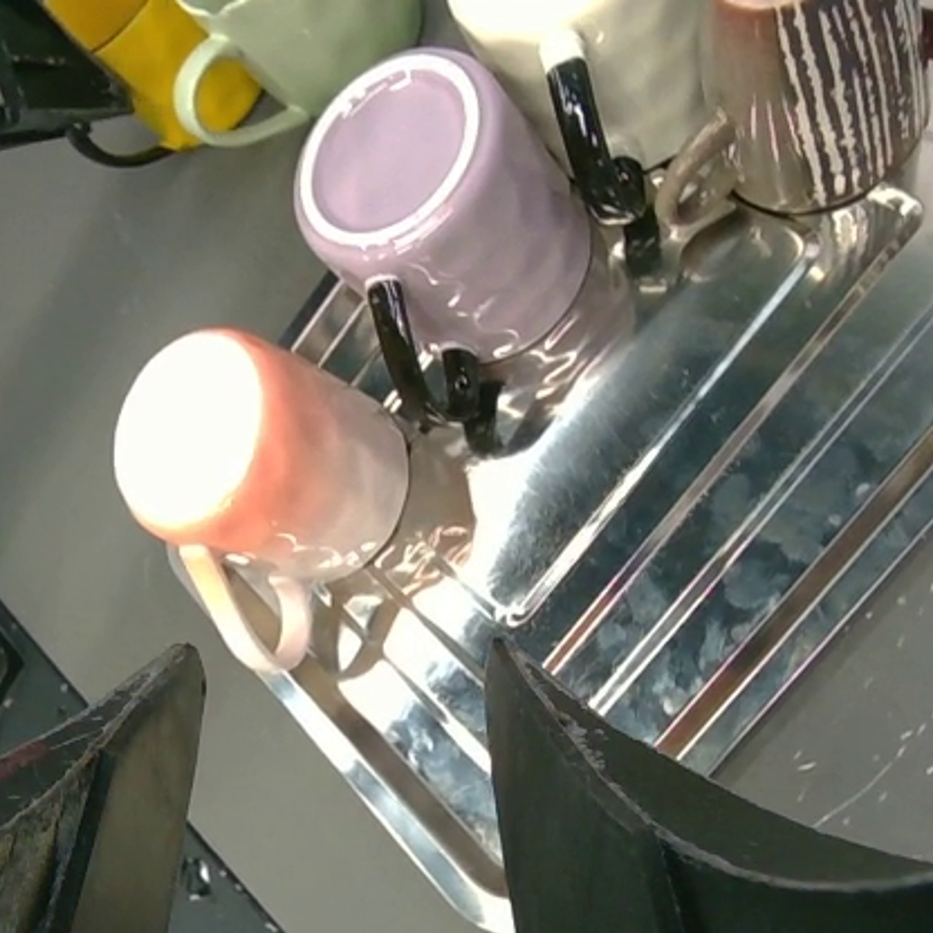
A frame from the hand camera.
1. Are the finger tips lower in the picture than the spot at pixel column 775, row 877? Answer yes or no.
no
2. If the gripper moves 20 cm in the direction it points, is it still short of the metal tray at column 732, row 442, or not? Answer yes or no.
no
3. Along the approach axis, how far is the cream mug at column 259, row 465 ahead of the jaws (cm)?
13.4 cm
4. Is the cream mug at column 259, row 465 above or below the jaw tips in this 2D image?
above
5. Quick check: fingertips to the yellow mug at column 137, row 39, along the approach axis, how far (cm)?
35.6 cm
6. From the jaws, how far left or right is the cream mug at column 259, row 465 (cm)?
left by 3.2 cm
